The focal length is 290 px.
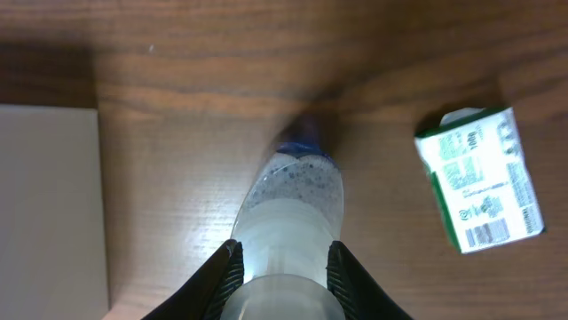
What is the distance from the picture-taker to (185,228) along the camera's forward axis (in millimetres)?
245

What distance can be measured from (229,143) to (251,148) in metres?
0.018

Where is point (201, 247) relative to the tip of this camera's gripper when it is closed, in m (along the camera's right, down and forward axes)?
(-0.068, 0.041, 0.152)

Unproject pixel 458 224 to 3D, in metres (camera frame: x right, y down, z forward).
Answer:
(0.119, 0.044, 0.192)

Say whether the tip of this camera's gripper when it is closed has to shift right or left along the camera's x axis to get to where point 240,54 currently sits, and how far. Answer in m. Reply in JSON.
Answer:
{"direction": "left", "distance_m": 0.030}

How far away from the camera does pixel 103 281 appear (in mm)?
264

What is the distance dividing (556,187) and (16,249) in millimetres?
369

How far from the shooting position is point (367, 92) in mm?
209

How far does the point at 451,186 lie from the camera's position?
188 mm

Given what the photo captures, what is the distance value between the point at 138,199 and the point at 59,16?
6.23 inches

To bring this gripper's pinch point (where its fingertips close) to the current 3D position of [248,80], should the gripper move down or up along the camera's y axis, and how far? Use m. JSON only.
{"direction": "up", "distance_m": 0.094}

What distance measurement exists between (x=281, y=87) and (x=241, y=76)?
0.031 metres

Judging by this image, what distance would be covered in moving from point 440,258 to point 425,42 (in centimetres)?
16.3

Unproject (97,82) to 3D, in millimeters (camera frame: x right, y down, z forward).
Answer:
(-149, -62, 232)

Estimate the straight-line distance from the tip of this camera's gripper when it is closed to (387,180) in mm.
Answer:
149

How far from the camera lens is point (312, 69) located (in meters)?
0.211

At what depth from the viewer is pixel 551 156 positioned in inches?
7.96

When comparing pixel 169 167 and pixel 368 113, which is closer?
pixel 368 113

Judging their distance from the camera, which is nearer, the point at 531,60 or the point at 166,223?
the point at 531,60

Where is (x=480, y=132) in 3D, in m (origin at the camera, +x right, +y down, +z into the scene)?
(0.124, -0.017, 0.178)

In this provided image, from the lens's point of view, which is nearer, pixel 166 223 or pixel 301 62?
pixel 301 62

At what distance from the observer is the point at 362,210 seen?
225 mm

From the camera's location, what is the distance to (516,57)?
19.4 cm

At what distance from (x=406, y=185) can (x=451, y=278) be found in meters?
0.085

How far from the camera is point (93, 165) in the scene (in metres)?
0.239
